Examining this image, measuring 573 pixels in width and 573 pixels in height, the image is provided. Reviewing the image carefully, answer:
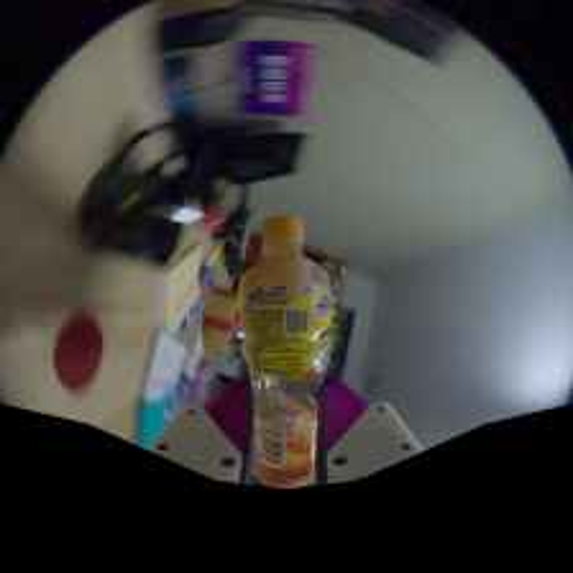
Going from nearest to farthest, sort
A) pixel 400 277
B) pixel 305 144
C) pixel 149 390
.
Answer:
pixel 149 390 < pixel 305 144 < pixel 400 277

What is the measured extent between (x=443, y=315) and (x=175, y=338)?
2730 millimetres

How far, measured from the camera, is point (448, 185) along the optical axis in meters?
1.310

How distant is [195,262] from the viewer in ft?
1.634

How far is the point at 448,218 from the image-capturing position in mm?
1681

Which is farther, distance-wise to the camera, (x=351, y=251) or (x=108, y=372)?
(x=351, y=251)

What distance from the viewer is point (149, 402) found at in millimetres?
317

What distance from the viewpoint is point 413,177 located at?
142.2 centimetres

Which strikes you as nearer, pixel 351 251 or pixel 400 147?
pixel 400 147

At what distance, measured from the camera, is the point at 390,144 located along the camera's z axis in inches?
47.49

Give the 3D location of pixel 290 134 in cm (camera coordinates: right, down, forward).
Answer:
(2.1, -88.6, 109.5)

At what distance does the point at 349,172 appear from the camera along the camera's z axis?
64.54 inches

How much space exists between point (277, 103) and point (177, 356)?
4.832ft

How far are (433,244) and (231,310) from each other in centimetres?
248.2

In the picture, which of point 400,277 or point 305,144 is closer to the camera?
point 305,144

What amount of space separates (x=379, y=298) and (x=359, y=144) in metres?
2.913

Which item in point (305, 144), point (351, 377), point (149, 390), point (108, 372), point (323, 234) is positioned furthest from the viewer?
point (351, 377)

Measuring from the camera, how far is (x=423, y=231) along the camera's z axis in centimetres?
205.9

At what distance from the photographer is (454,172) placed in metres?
1.157

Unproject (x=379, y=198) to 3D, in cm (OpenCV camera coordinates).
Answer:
(86.0, -80.7, 183.3)

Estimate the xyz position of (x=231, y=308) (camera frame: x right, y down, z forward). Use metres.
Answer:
(-0.190, 0.078, 0.753)

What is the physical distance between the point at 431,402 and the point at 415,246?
1.934 metres

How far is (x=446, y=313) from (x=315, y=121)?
7.847 feet
